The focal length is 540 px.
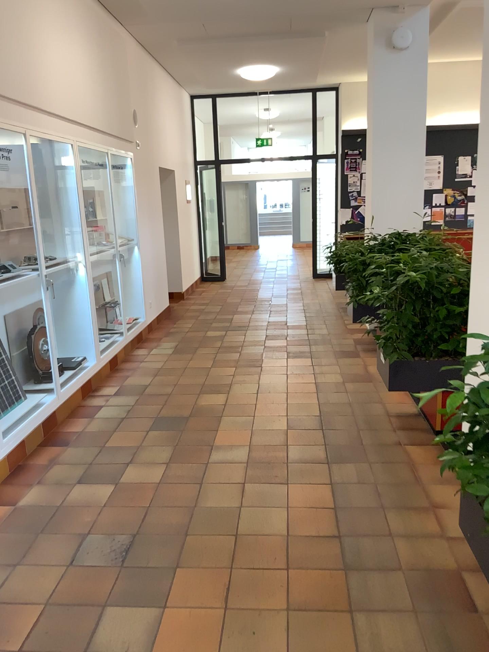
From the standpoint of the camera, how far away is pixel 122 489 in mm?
3141

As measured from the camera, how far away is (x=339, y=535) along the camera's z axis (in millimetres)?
2643

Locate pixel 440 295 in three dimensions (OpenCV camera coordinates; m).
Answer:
(1.29, -0.15, 3.54)

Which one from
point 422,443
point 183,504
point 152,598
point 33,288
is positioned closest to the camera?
point 152,598

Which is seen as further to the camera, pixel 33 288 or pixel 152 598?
pixel 33 288

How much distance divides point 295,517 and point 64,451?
1710 mm

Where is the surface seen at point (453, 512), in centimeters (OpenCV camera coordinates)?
(104, 96, 269)

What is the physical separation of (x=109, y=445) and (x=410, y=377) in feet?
6.85

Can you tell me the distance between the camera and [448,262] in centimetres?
363

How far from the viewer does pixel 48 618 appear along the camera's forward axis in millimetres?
2182

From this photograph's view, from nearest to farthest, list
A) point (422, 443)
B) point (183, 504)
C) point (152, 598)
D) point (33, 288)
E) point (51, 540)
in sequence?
1. point (152, 598)
2. point (51, 540)
3. point (183, 504)
4. point (422, 443)
5. point (33, 288)

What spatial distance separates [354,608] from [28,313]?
11.1 ft

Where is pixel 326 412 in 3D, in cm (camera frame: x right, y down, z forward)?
(62, 71, 409)

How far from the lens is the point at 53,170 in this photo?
4734 millimetres

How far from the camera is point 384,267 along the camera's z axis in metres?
3.70

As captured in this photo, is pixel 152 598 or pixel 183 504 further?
pixel 183 504

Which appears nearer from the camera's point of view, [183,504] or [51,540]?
[51,540]

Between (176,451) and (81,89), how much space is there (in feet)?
10.6

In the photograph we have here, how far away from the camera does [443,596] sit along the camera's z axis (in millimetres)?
2207

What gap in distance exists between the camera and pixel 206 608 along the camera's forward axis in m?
2.20

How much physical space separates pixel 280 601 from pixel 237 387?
258 centimetres

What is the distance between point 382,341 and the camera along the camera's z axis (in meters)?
3.74

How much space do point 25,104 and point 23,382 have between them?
2.02 metres
